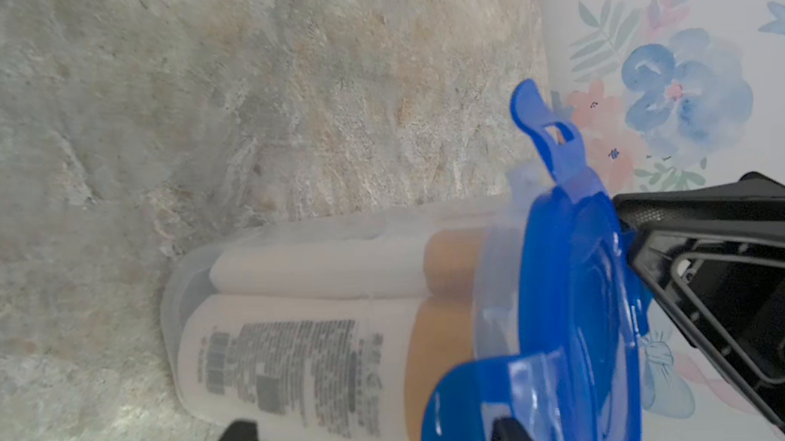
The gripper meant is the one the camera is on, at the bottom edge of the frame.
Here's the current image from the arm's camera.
From the jaws, how far left or right is the blue lid (inches)? Answer in JSON. Positive means right.
=> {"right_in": 1.5}
What's the approach distance from the fingertips to the blue lid (inches)? Answer in JSON.
=> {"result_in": 0.3}
